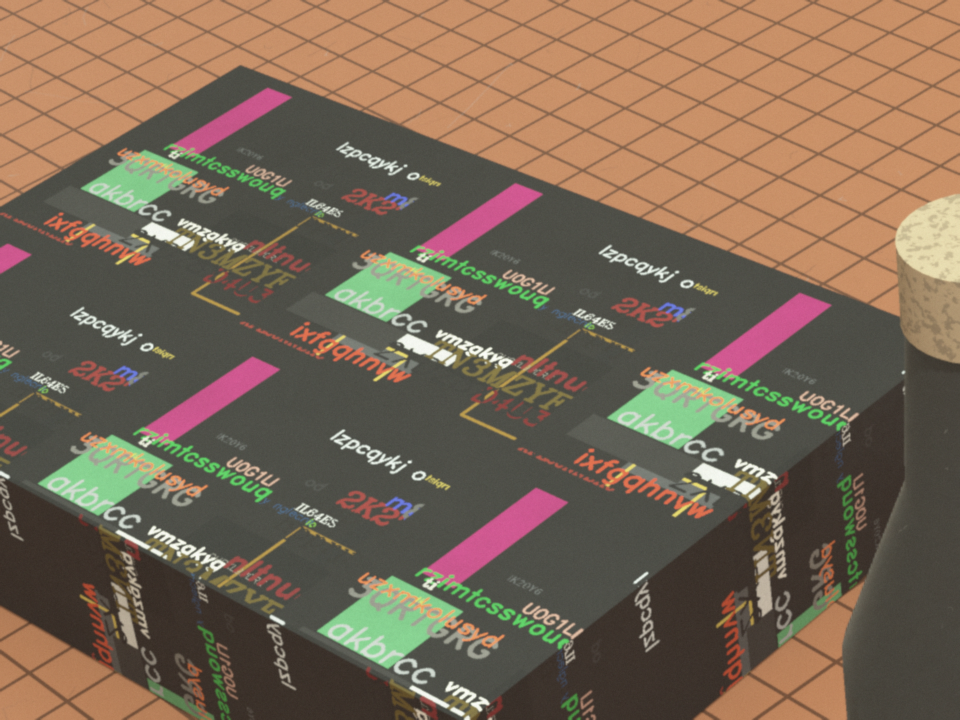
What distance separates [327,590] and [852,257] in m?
0.26

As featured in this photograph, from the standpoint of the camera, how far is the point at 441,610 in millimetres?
795

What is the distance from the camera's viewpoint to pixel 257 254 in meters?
0.94

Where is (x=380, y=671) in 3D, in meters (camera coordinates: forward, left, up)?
(0.779, 0.024, -0.074)

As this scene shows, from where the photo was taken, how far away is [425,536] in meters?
0.82

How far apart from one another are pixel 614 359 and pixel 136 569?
0.458ft

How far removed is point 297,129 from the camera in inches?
39.30

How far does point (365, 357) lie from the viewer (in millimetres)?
891

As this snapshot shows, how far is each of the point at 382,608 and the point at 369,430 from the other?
76 mm

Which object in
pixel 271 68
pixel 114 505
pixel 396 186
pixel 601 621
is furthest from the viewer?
pixel 271 68

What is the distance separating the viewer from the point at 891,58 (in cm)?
109.6

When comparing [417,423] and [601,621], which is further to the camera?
[417,423]

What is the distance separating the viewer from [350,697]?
0.79 metres

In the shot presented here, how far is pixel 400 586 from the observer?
80.5 cm

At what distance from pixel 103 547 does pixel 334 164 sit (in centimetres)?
17.8

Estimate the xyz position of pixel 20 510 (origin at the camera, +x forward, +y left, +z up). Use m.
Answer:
(0.868, 0.121, -0.040)

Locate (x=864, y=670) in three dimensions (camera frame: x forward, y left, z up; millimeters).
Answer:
(619, -72, -58)

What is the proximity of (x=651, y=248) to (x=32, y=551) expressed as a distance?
0.627 ft

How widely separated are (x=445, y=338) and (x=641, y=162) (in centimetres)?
18.7

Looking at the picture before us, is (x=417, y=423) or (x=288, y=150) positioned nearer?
(x=417, y=423)

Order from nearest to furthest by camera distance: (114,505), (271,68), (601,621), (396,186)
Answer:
(601,621) → (114,505) → (396,186) → (271,68)

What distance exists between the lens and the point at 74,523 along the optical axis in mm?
850

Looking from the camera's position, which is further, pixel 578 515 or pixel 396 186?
pixel 396 186
